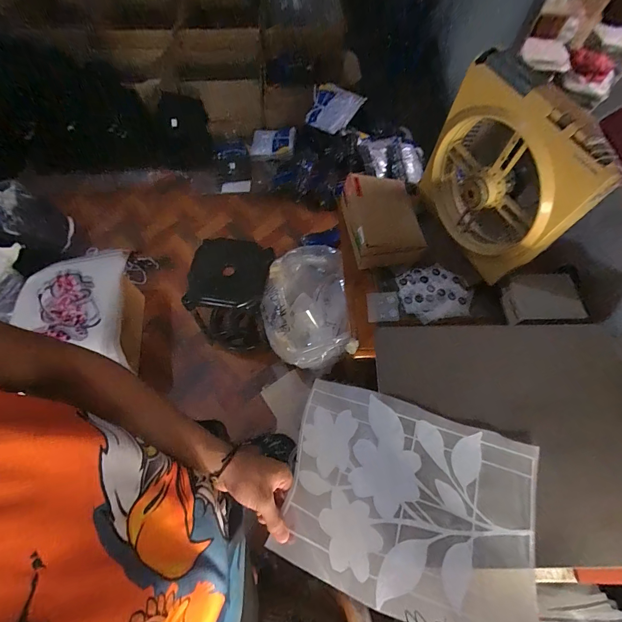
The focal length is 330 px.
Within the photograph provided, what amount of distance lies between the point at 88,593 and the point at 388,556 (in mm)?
404

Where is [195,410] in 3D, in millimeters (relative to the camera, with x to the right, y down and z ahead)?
(-501, 434, 1419)

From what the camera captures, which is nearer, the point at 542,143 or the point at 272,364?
the point at 542,143

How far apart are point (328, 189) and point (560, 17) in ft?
5.46

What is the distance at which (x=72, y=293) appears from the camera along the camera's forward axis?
1.30 m

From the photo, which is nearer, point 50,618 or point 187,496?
point 50,618

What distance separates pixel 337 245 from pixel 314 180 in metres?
0.80

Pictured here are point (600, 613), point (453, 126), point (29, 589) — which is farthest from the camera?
point (453, 126)

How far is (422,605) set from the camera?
45.0 cm

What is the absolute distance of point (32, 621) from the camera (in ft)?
0.62

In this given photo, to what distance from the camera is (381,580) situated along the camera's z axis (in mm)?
462

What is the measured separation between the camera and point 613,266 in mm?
845

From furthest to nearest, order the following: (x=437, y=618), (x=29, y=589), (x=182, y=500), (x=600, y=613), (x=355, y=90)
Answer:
(x=355, y=90)
(x=600, y=613)
(x=437, y=618)
(x=182, y=500)
(x=29, y=589)

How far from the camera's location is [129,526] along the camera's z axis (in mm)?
290

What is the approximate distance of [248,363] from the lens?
1.47m

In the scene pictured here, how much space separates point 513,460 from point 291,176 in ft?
5.55

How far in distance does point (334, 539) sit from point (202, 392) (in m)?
1.10

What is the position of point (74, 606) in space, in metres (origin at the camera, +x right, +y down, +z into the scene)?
(-0.154, 0.193, 0.213)

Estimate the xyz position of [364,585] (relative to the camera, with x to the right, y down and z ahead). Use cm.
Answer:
(7.3, 37.8, 45.1)

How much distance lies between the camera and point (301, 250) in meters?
1.22

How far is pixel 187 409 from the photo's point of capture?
1420mm

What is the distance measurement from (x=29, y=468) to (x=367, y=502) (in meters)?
0.45
